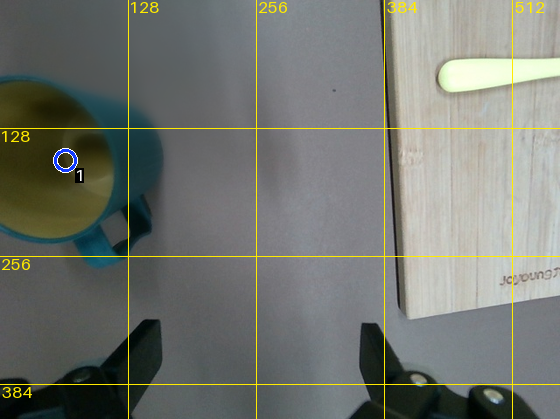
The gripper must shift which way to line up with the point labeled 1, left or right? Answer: left
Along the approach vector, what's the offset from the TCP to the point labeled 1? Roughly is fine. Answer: 9 centimetres
